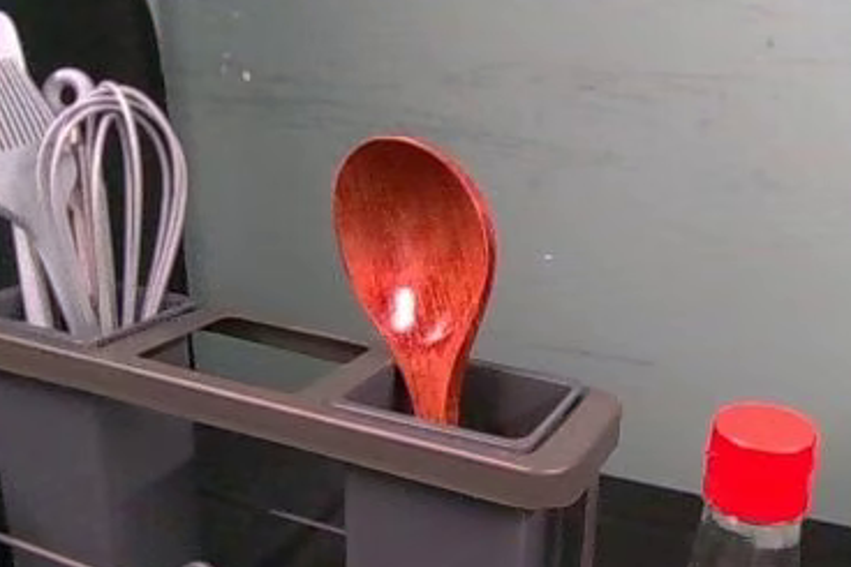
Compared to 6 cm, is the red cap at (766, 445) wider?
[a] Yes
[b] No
b
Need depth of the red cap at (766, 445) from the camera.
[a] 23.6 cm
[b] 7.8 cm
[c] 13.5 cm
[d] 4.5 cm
a
